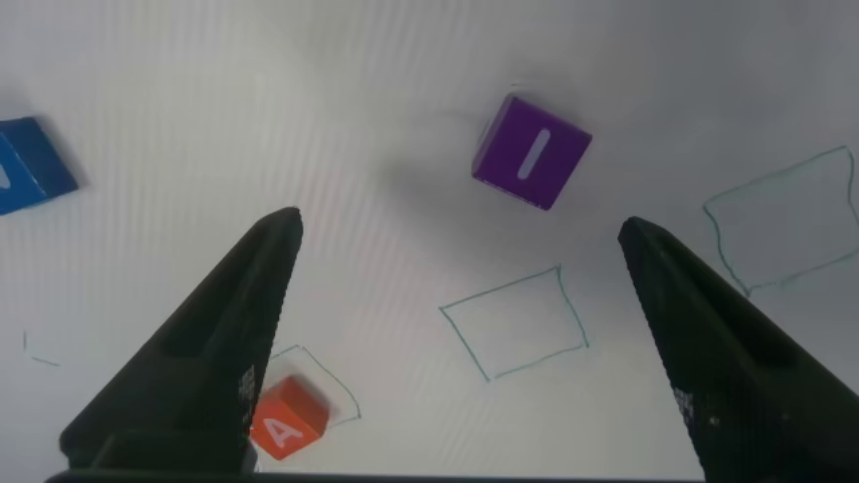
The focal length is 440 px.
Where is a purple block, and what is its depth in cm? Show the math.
Location: (534, 145)
Opposite edges: (487, 133), (570, 174)
Span in pixels = sqrt((570 - 487)**2 + (174 - 133)**2) = 93 px
Actual span ~ 3.1 cm
Distance = focal length * actual span / span in pixels = 440 * 3.1 / 93 = 14.7 cm
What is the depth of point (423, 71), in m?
0.149
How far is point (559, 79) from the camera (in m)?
0.148
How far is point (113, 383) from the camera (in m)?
0.073
